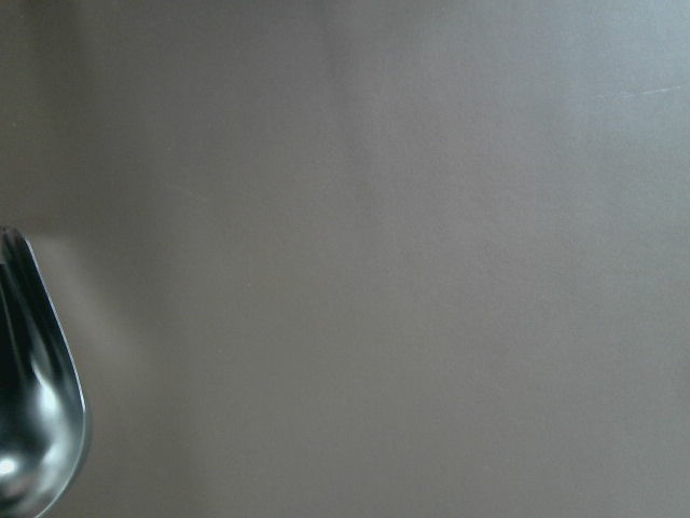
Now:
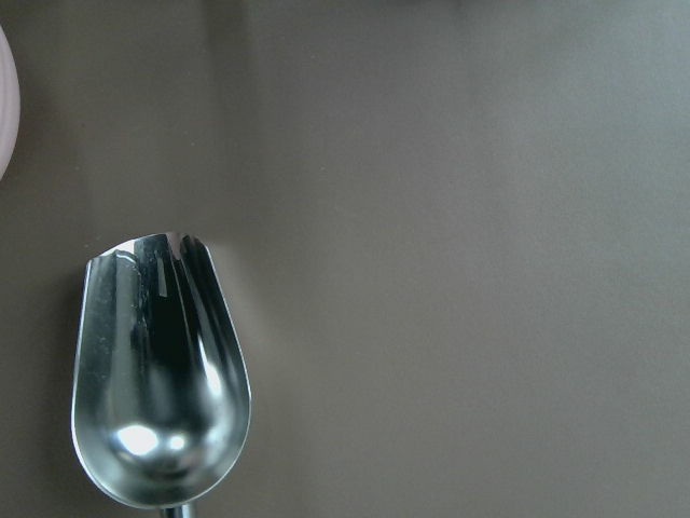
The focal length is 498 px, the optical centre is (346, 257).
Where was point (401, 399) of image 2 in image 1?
[271, 396]
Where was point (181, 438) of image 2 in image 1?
[11, 462]
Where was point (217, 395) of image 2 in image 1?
[53, 412]
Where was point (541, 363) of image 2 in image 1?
[415, 346]
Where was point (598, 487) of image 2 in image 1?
[478, 468]
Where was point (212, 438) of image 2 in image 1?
[50, 459]
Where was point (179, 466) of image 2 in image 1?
[9, 492]
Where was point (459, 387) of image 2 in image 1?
[332, 378]
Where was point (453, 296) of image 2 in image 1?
[320, 282]
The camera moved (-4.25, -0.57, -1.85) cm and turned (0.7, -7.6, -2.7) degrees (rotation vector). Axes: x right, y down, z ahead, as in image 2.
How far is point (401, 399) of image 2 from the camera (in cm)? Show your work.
Match in image 1: (271, 396)
Lens distortion: small
With the camera's turn undone = (271, 396) rotated by (-0.7, 7.6, 2.7) degrees = (331, 399)
Disparity in x = 331 − 401 = -70 px
Pixels from centre = 331 − 346 = -15 px
Depth = (focal length × move right − pixels from centre × move ahead) / disparity = (498 × (-4.25) − (-15) × (-1.85)) / (-70) = (-2116.5 − 27.75) / (-70) = -2144.25 / (-70) = 30.6 cm
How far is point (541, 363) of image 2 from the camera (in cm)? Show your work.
Match in image 1: (415, 346)
Lens distortion: small
With the camera's turn undone = (415, 346) rotated by (-0.7, 7.6, 2.7) degrees = (480, 360)
Disparity in x = 480 − 541 = -61 px
Pixels from centre = 480 − 346 = 134 px
Depth = (focal length × move right − pixels from centre × move ahead) / disparity = (498 × (-4.25) − 134 × (-1.85)) / (-61) = (-2116.5 − (-247.9)) / (-61) = -1868.6 / (-61) = 30.6 cm
